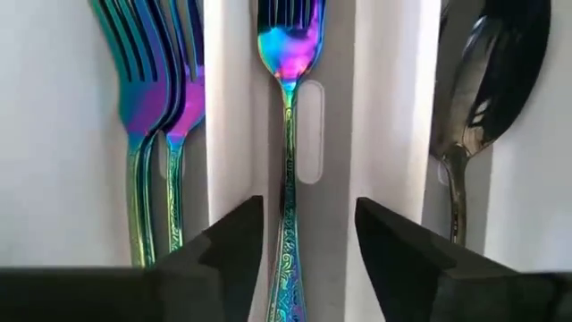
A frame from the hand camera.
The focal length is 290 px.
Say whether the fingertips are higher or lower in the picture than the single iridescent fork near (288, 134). In the picture, the fingertips appear lower than the single iridescent fork near (288, 134).
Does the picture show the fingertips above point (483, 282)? Yes.
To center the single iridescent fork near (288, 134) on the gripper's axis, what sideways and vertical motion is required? Shift 0.010m to the left and 0.026m up.
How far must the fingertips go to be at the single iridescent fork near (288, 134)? About 0.030m from the single iridescent fork near (288, 134).
